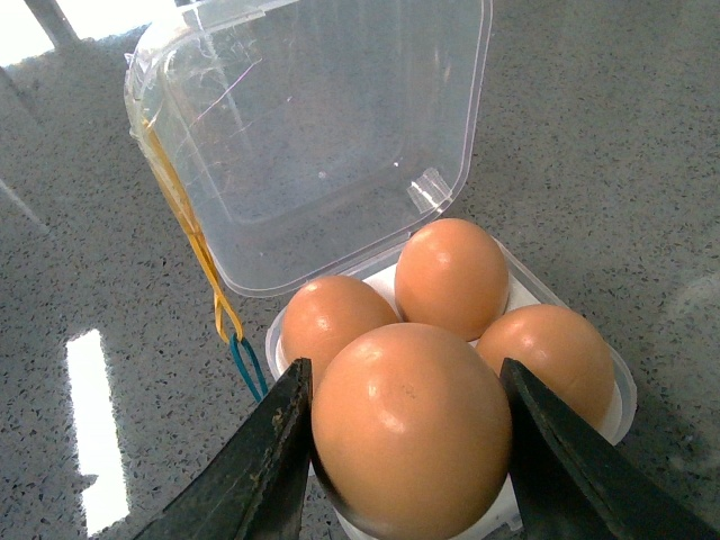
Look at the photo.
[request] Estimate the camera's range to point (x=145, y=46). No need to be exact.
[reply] Approximately 4 in
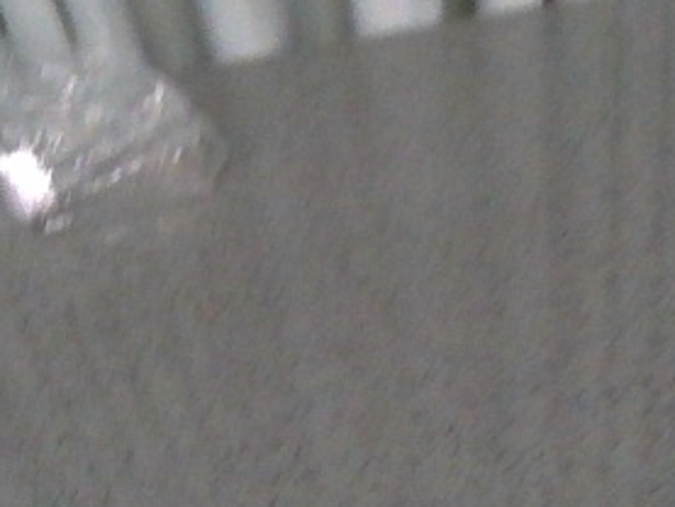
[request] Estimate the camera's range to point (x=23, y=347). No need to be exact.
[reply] Approximately 17 in
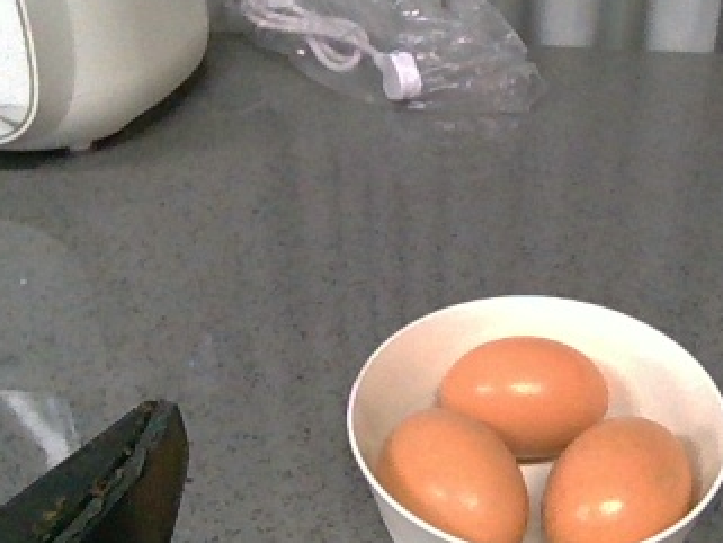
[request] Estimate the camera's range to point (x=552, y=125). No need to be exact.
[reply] Approximately 22 in
